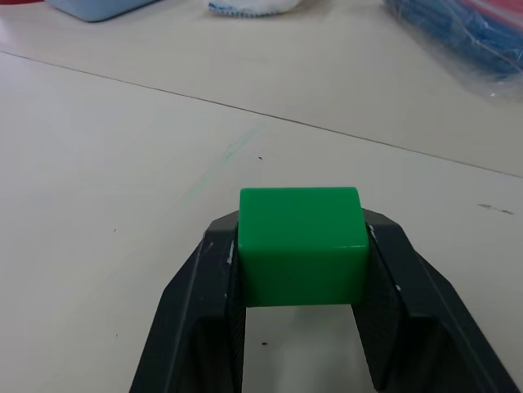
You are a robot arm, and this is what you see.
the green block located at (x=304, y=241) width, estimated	3 centimeters
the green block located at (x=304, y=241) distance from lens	7 centimeters
